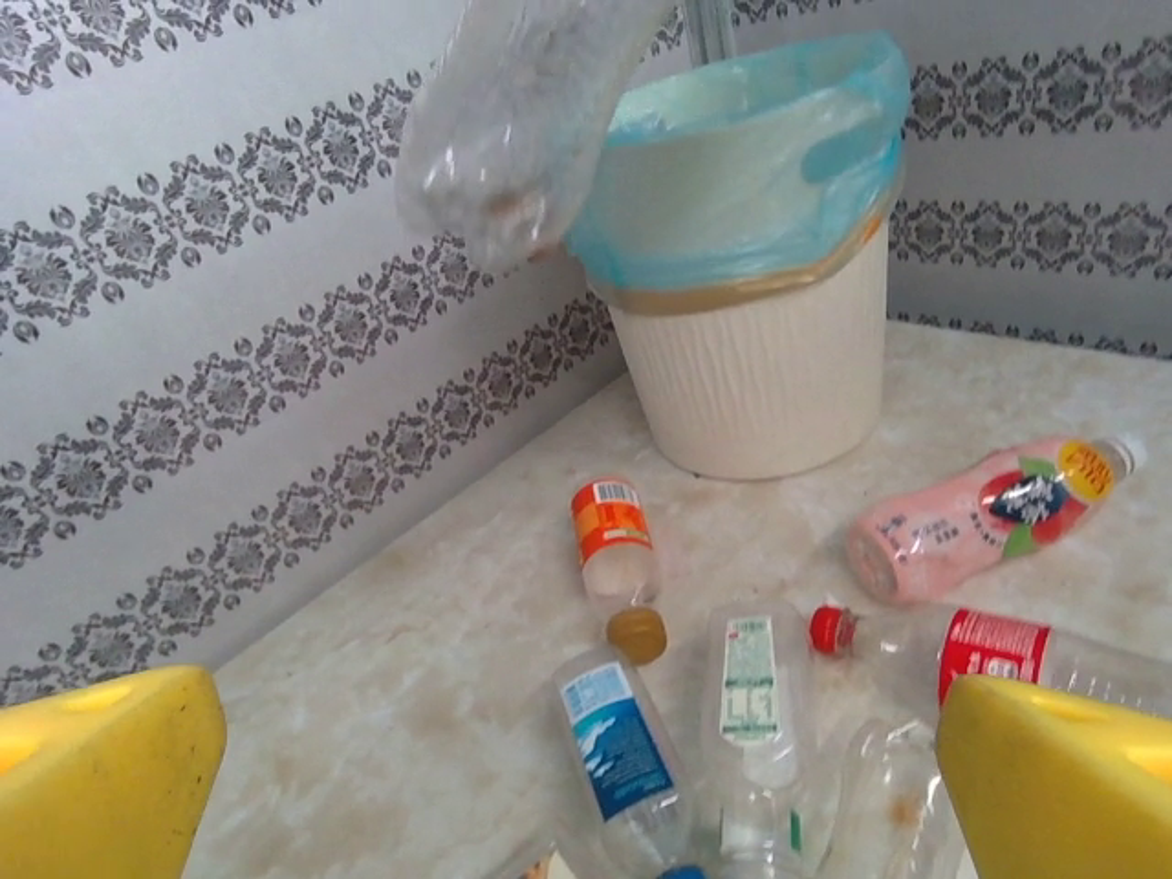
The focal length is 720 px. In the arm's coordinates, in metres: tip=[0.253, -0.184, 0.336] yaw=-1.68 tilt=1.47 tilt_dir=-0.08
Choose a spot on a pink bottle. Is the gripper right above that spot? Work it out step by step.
Pink bottle: pixel (982, 524)
Spot straight below the gripper: below the image
Offset right in the image ≈ 0.194 m
Offset up in the image ≈ 0.302 m
Image right, in the arm's axes = (cos(yaw), sin(yaw)) = (cos(-1.68), sin(-1.68)) = (-0.109, -0.994)
Image up, in the arm's axes = (-sin(yaw), cos(yaw)) = (0.994, -0.109)
Move = offset right × image right + offset up × image up = 0.194 × (-0.109, -0.994) + 0.302 × (0.994, -0.109) = (0.279, -0.226) m
New position = tip + move = (0.253, -0.184) + (0.279, -0.226) = (0.532, -0.410) m
Length of the move = √(0.279² + (-0.226)²) = 0.359 m
Lined up (within 0.02 m)? 0.359 ≥ 0.02, so no
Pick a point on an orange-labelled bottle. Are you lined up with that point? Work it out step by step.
Orange-labelled bottle: pixel (608, 531)
Spot straight below the gripper: below the image
Offset right in the image ≈ -0.047 m
Offset up in the image ≈ 0.359 m
Image right, in the arm's axes = (cos(yaw), sin(yaw)) = (cos(-1.68), sin(-1.68)) = (-0.109, -0.994)
Image up, in the arm's axes = (-sin(yaw), cos(yaw)) = (0.994, -0.109)
Move = offset right × image right + offset up × image up = -0.047 × (-0.109, -0.994) + 0.359 × (0.994, -0.109) = (0.362, 0.008) m
New position = tip + move = (0.253, -0.184) + (0.362, 0.008) = (0.615, -0.176) m
Length of the move = √(0.362² + 0.008²) = 0.362 m
Lined up (within 0.02 m)? 0.362 ≥ 0.02, so no
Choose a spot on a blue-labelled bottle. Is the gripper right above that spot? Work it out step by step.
Blue-labelled bottle: pixel (621, 744)
Spot straight below the gripper: below the image
Offset right in the image ≈ -0.047 m
Offset up in the image ≈ 0.184 m
Image right, in the arm's axes = (cos(yaw), sin(yaw)) = (cos(-1.68), sin(-1.68)) = (-0.109, -0.994)
Image up, in the arm's axes = (-sin(yaw), cos(yaw)) = (0.994, -0.109)
Move = offset right × image right + offset up × image up = -0.047 × (-0.109, -0.994) + 0.184 × (0.994, -0.109) = (0.188, 0.027) m
New position = tip + move = (0.253, -0.184) + (0.188, 0.027) = (0.441, -0.157) m
Length of the move = √(0.188² + 0.027²) = 0.190 m
Lined up (within 0.02 m)? 0.190 ≥ 0.02, so no
